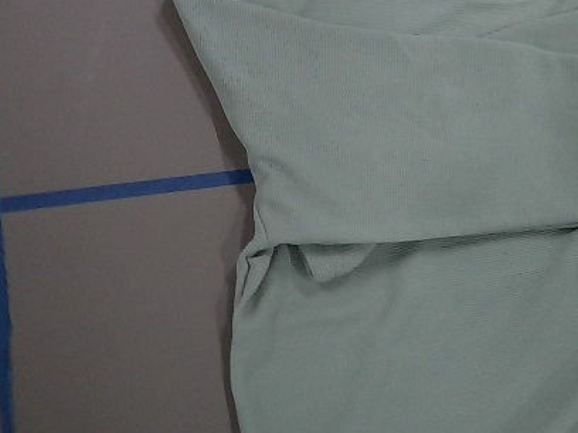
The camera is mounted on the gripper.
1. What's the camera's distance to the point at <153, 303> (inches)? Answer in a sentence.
From where the picture was taken, the point at <153, 303> is about 15.4 in away.
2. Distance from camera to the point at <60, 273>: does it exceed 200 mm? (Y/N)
Y
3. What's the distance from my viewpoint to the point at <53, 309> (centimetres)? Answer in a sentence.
The camera sees the point at <53, 309> at a depth of 37.6 cm.
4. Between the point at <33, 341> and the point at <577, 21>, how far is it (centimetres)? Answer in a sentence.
The distance of the point at <577, 21> from the point at <33, 341> is about 48.1 cm.
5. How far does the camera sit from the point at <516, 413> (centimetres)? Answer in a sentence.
The range from the camera to the point at <516, 413> is 42.4 cm.
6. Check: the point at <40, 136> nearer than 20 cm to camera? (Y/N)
N
